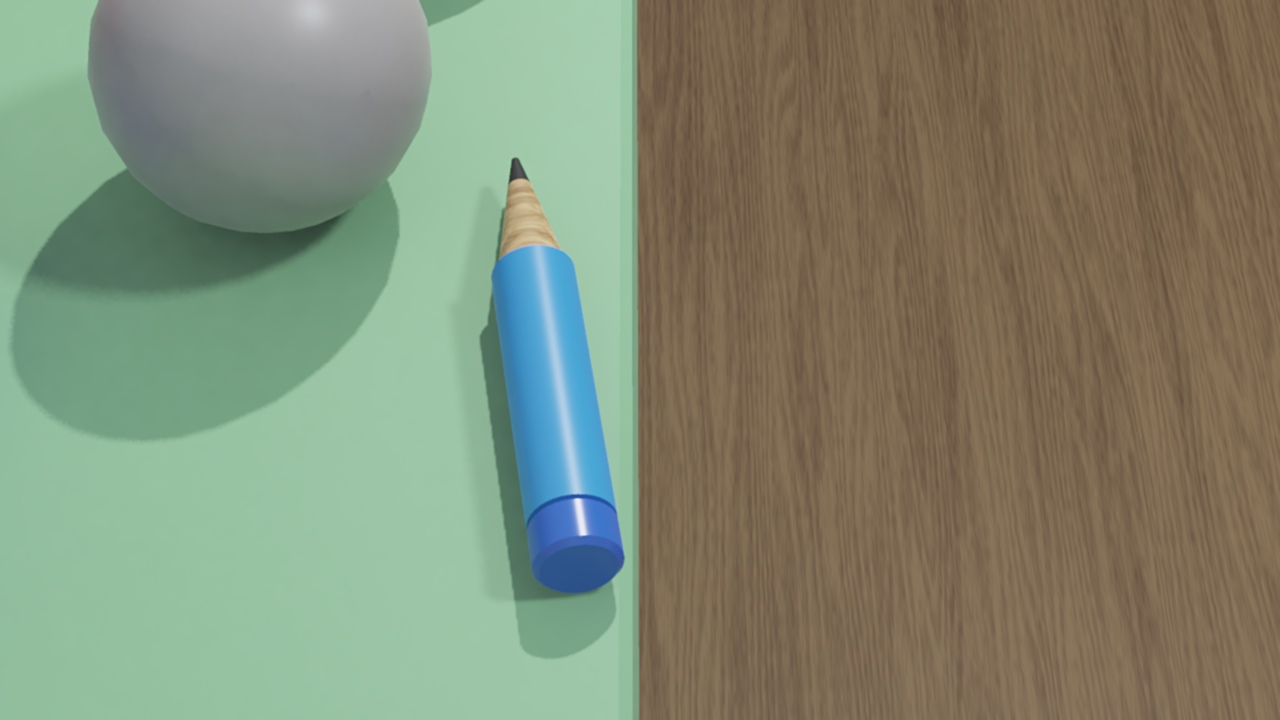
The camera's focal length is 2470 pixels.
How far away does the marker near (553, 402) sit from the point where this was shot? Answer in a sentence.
From the lens, the marker near (553, 402) is about 380 mm away.
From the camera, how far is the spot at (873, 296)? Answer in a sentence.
As far as I can tell, the spot at (873, 296) is 1249 mm from the camera.
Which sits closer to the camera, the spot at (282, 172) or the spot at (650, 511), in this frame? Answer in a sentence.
Comparing the spot at (282, 172) and the spot at (650, 511), the smaller distance from the camera belongs to the spot at (282, 172).
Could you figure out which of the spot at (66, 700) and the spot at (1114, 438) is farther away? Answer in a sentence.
Comparing the spot at (1114, 438) and the spot at (66, 700), the more distant object is the spot at (1114, 438).
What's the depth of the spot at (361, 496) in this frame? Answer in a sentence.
The spot at (361, 496) lies at roughly 387 mm from the camera.
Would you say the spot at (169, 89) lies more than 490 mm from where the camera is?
no
